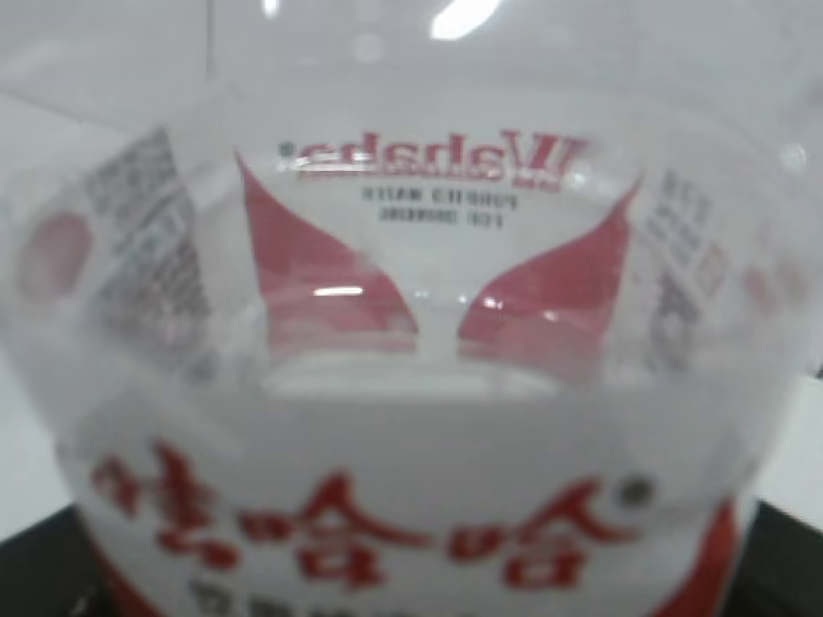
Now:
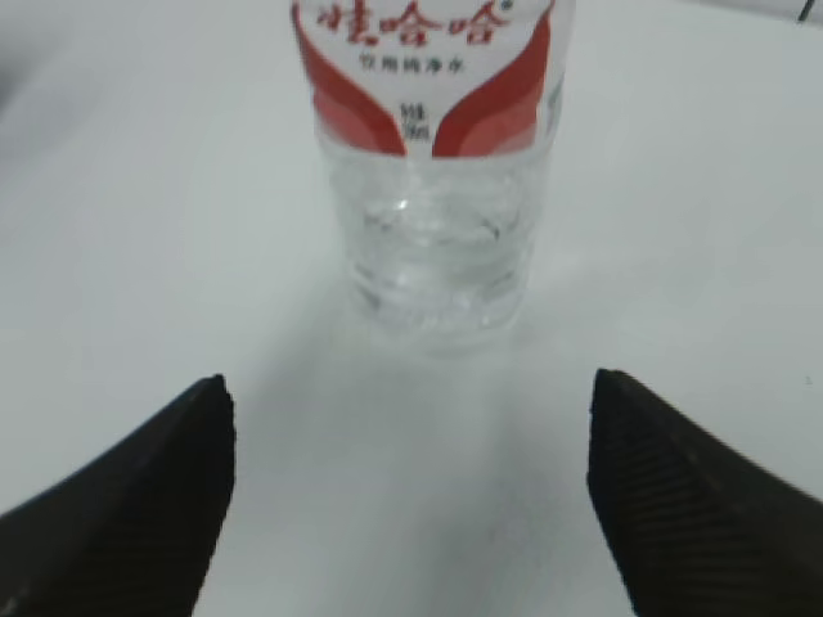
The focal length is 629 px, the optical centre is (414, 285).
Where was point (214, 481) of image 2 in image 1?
on the gripper
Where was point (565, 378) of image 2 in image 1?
out of view
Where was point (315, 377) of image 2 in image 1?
out of view
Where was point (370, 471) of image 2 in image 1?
out of view
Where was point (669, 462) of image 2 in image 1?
on the gripper
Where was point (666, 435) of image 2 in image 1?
on the gripper
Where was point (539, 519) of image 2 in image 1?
out of view
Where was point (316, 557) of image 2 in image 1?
out of view
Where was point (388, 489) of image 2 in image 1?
out of view
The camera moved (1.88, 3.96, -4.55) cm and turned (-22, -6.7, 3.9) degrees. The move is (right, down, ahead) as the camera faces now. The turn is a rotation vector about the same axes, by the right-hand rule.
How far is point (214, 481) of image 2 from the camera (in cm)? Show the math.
Same point in image 1: it moves with the camera, so can't triangulate
Depth: about 10.9 cm
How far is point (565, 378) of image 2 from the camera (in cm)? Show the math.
Same point in image 1: out of view, so can't triangulate
Depth: about 23.8 cm
